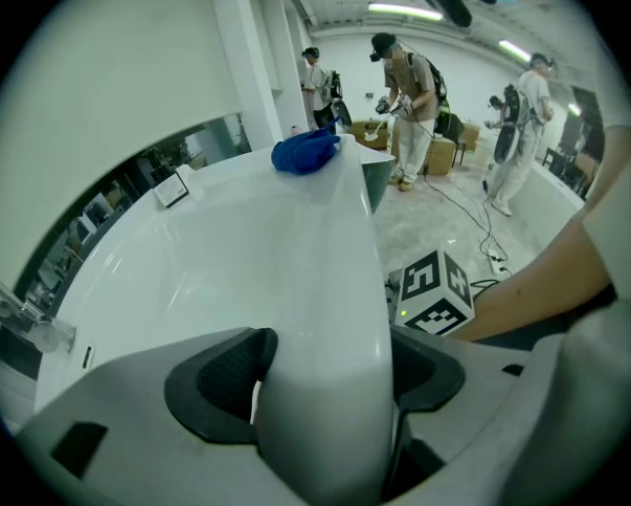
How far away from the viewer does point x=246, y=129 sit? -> 35 inches.
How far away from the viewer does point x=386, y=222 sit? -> 50 inches.
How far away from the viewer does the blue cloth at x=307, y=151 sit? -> 8 inches.
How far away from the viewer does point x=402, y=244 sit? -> 43 inches.
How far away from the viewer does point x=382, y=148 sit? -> 96 inches.
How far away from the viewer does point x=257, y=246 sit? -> 7 inches.
